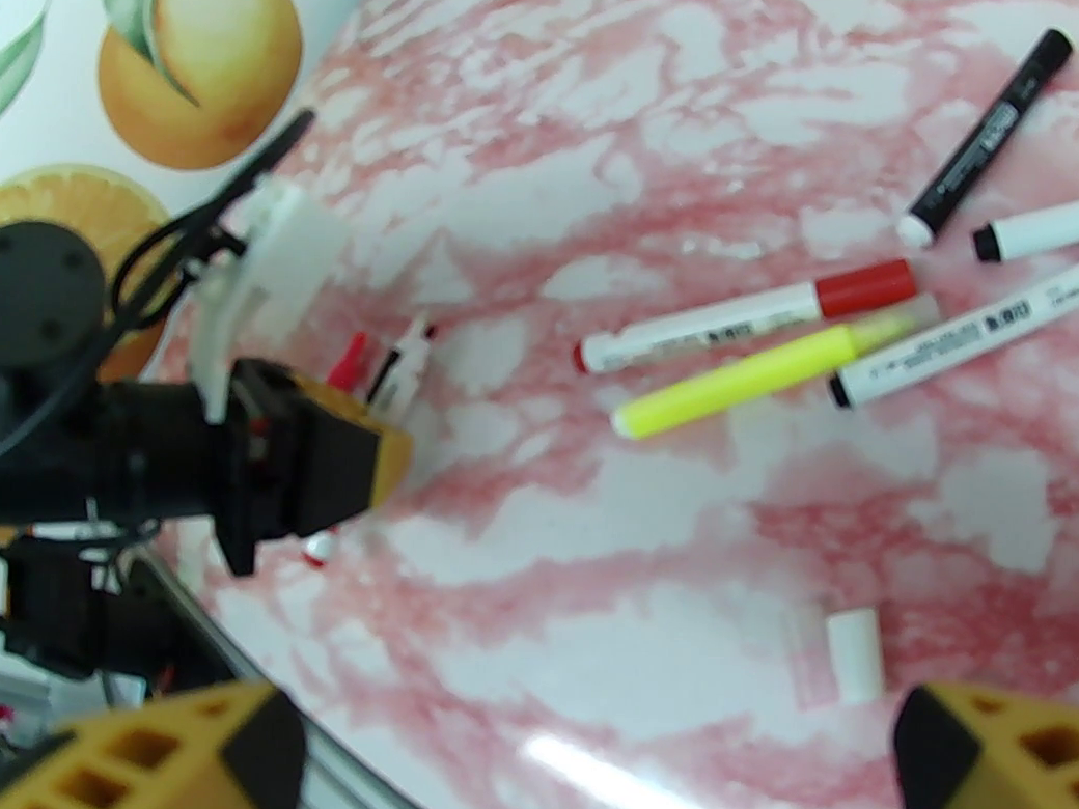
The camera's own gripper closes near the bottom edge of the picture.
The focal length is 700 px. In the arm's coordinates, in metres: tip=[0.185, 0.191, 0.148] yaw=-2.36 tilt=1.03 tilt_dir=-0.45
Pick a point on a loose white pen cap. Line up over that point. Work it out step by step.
Loose white pen cap: at (853, 653)
Spot straight below the gripper: (824, 718)
Gap right in the picture ≈ 0.013 m
Gap up in the picture ≈ 0.021 m
Picture right, in the arm's axes = (cos(yaw), sin(yaw)) = (cos(-2.36), sin(-2.36)) = (-0.710, -0.704)
Picture up, in the arm's axes = (-sin(yaw), cos(yaw)) = (0.704, -0.710)
Move = gap right * picture right + gap up * picture up = 0.013 * (-0.710, -0.704) + 0.021 * (0.704, -0.710) = (0.006, -0.024) m
Goal = tip + move = (0.185, 0.191) + (0.006, -0.024) = (0.191, 0.167) m
Distance to move = sqrt(0.006^2 + (-0.024)^2) = 0.025 m
Lined up before the move (within 0.02 m)? 0.025 >= 0.02, so no
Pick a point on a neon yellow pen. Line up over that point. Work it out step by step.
Neon yellow pen: at (745, 381)
Spot straight below the gripper: (824, 718)
Gap right in the picture ≈ -0.014 m
Gap up in the picture ≈ 0.124 m
Picture right, in the arm's axes = (cos(yaw), sin(yaw)) = (cos(-2.36), sin(-2.36)) = (-0.710, -0.704)
Picture up, in the arm's axes = (-sin(yaw), cos(yaw)) = (0.704, -0.710)
Move = gap right * picture right + gap up * picture up = -0.014 * (-0.710, -0.704) + 0.124 * (0.704, -0.710) = (0.097, -0.078) m
Goal = tip + move = (0.185, 0.191) + (0.097, -0.078) = (0.282, 0.113) m
Distance to move = sqrt(0.097^2 + (-0.078)^2) = 0.124 m
Lined up before the move (within 0.02 m)? 0.124 >= 0.02, so no
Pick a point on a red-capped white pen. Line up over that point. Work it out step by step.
Red-capped white pen: at (745, 318)
Spot straight below the gripper: (824, 718)
Gap right in the picture ≈ -0.010 m
Gap up in the picture ≈ 0.148 m
Picture right, in the arm's axes = (cos(yaw), sin(yaw)) = (cos(-2.36), sin(-2.36)) = (-0.710, -0.704)
Picture up, in the arm's axes = (-sin(yaw), cos(yaw)) = (0.704, -0.710)
Move = gap right * picture right + gap up * picture up = -0.010 * (-0.710, -0.704) + 0.148 * (0.704, -0.710) = (0.111, -0.098) m
Goal = tip + move = (0.185, 0.191) + (0.111, -0.098) = (0.296, 0.093) m
Distance to move = sqrt(0.111^2 + (-0.098)^2) = 0.148 m
Lined up before the move (within 0.02 m)? 0.148 >= 0.02, so no
